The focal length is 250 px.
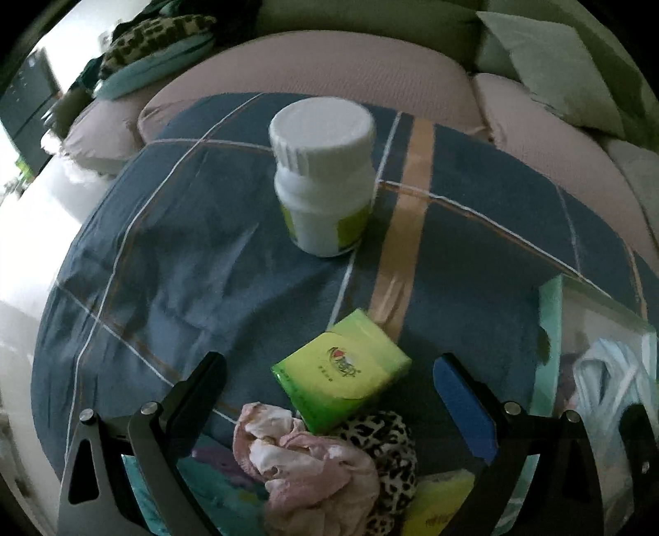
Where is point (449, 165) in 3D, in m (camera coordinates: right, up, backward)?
(0.118, 0.115, -0.207)

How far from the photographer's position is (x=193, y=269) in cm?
17.5

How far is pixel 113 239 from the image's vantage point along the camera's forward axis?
0.173 m

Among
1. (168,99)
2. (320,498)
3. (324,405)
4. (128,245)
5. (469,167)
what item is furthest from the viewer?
(168,99)

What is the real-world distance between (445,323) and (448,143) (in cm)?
19.8

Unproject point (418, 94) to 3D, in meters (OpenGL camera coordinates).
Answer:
(0.139, 0.295, -0.294)

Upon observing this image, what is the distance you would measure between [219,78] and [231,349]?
50.7 cm

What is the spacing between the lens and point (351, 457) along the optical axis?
9.9cm

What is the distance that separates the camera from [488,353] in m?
0.147

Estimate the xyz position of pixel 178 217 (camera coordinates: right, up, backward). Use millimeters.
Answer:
(-129, 58, -185)

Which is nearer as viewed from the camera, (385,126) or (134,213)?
(134,213)

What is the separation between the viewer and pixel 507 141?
11.13 inches

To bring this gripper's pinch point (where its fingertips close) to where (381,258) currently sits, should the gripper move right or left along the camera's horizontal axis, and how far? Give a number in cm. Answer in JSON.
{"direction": "right", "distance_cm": 3.7}

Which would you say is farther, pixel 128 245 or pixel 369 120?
pixel 128 245

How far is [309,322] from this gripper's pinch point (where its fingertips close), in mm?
34

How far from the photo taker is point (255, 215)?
190 mm

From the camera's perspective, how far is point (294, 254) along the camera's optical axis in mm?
179

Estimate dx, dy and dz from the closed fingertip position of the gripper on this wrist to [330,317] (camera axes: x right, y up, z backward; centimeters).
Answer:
(0.1, 1.4, -3.1)

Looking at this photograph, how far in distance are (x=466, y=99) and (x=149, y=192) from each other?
0.520m

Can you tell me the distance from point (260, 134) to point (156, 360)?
0.761 ft

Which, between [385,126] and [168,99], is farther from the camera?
[168,99]

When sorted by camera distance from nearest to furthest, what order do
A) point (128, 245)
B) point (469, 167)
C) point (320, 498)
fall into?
1. point (320, 498)
2. point (128, 245)
3. point (469, 167)

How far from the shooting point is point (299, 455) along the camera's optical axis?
0.313 feet

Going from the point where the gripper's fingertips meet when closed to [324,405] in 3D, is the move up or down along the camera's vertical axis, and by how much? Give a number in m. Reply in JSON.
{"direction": "down", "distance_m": 0.023}

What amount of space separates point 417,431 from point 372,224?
0.487 ft

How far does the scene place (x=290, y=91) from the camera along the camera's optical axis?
294 millimetres

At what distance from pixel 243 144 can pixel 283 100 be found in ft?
0.372
